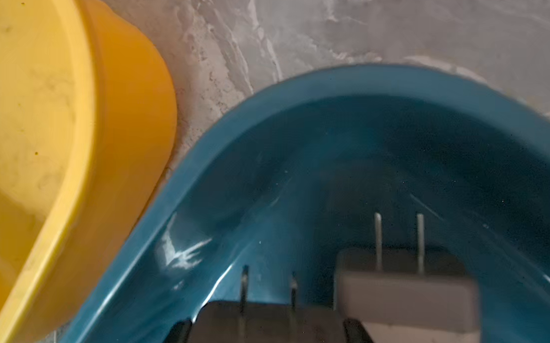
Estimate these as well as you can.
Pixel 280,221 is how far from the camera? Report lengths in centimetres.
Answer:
13.3
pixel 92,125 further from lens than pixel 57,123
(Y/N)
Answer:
N
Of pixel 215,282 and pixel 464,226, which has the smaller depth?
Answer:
pixel 464,226
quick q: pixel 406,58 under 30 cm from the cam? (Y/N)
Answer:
Y
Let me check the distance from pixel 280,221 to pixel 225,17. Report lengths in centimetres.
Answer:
8.3
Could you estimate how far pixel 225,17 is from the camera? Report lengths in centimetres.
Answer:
13.9
